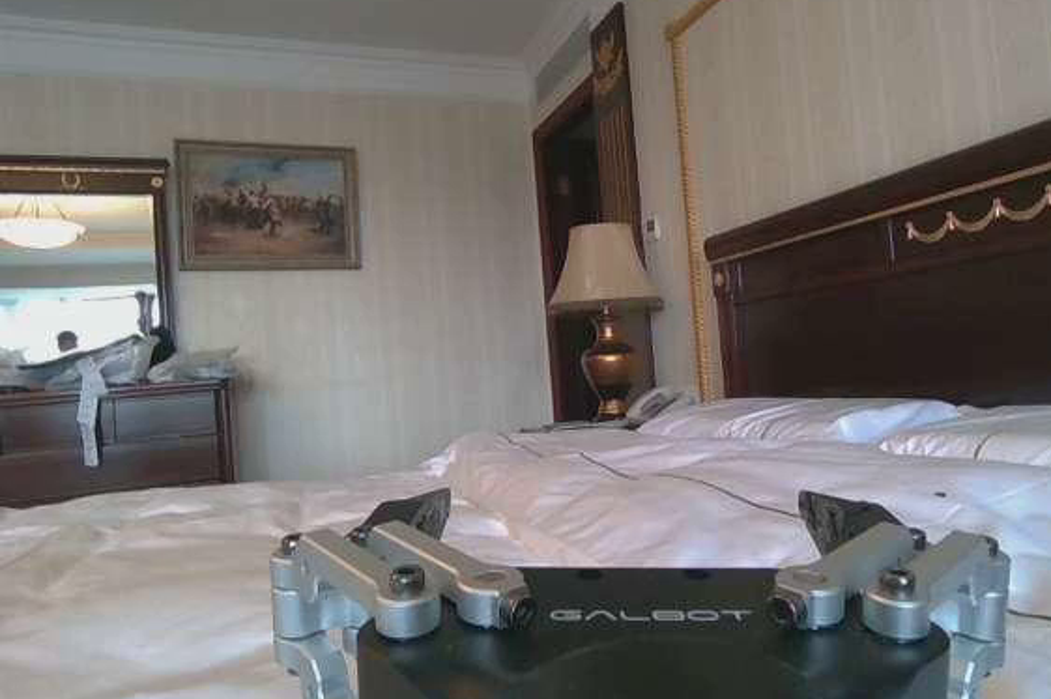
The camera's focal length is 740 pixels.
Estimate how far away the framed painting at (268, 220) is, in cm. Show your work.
Real size ≈ 60.6 cm
Edge pixels: (268, 144), (268, 268)
Apparent size = 268 − 144 = 124 px
Depth = focal length × real size ÷ apparent size = 740 × 60.6 ÷ 124 = 361.6 cm
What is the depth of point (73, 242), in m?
3.182
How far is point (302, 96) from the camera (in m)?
3.635
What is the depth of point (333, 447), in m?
3.588
